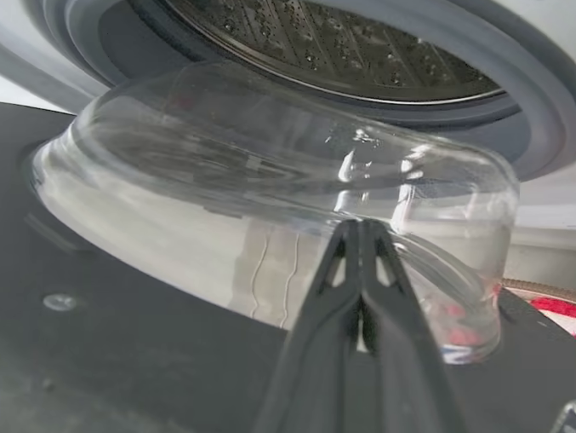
(1) I'm trying to figure out if the point at <133, 50> or the point at <485, 10> is closer to the camera. Which?
Solution: point at <485, 10>
(2) the depth at the point at <537, 234>? Use m. Number only.
Solution: 0.451
(3) Tell me the distance from the viewpoint to the point at <556, 82>. Use m. Number only.
Solution: 0.164
(4) Could you estimate how far the point at <499, 20> is from the camera? Use m. Number only.
Solution: 0.142
(5) Report the point-to-point distance between the point at <133, 50> and the point at <499, 20>. Use m. Number only.
Solution: 0.243
